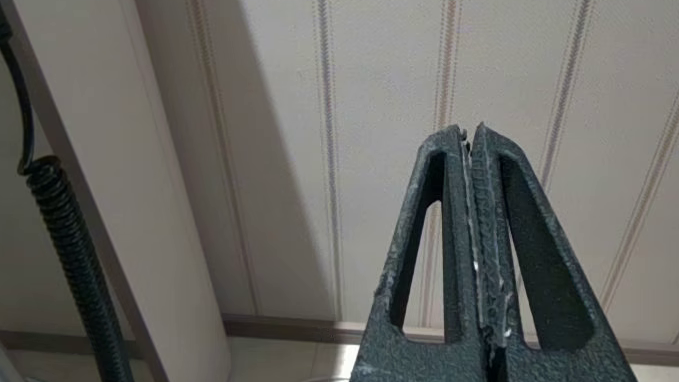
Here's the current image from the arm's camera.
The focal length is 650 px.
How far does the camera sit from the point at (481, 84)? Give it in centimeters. ~60.5 centimeters
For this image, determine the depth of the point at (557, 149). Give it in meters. ~0.635 meters
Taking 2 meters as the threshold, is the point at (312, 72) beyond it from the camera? No
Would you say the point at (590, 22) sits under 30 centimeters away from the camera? No
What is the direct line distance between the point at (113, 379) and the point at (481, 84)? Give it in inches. ~17.1 inches
